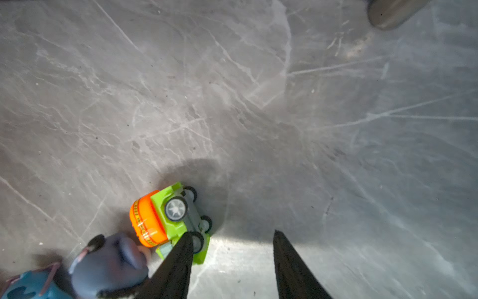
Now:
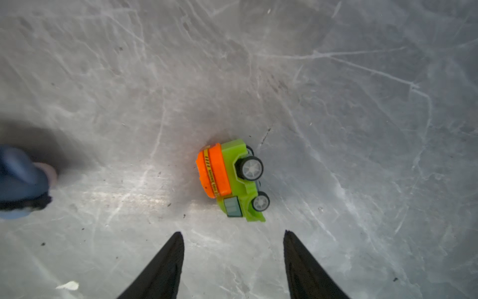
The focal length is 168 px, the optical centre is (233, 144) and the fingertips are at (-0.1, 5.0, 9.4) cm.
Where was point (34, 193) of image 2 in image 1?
[141, 277]
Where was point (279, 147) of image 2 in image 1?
[348, 215]
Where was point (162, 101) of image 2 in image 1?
[227, 184]
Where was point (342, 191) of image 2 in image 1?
[449, 266]
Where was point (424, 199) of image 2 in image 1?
out of view
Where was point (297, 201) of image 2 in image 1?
[383, 279]
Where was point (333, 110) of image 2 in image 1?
[407, 168]
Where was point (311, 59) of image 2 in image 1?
[366, 122]
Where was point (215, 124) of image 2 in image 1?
[275, 199]
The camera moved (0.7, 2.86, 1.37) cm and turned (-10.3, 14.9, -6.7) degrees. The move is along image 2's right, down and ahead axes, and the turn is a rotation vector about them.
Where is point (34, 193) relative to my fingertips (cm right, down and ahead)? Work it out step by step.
Match in image 1: (141, 277)
Lens distortion: small, but non-square pixels can throw off triangulation
Depth ≈ 8.3 cm
Right of the camera = (x − centre x) × depth / focal length = (34 − 233) × 8.3 / 168 = -9.8 cm
Down from the camera = (y − centre y) × depth / focal length = (193 − 144) × 8.3 / 168 = 2.4 cm
Offset = (right, down, depth) − fingertips = (-9.8, 2.4, 8.3) − (-0.1, 5.0, 9.4) = (-9.7, -2.6, -1.1) cm
Between the fingers? no
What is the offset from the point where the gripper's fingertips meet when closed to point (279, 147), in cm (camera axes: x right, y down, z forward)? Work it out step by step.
Match in image 1: (348, 215)
Lens distortion: small, but non-square pixels can throw off triangulation
Depth ≈ 12.6 cm
Right of the camera = (x − centre x) × depth / focal length = (279 − 233) × 12.6 / 168 = 3.5 cm
Down from the camera = (y − centre y) × depth / focal length = (147 − 144) × 12.6 / 168 = 0.2 cm
Offset = (right, down, depth) − fingertips = (3.5, 0.2, 12.6) − (-0.1, 5.0, 9.4) = (3.6, -4.8, 3.2) cm
Between the fingers? no
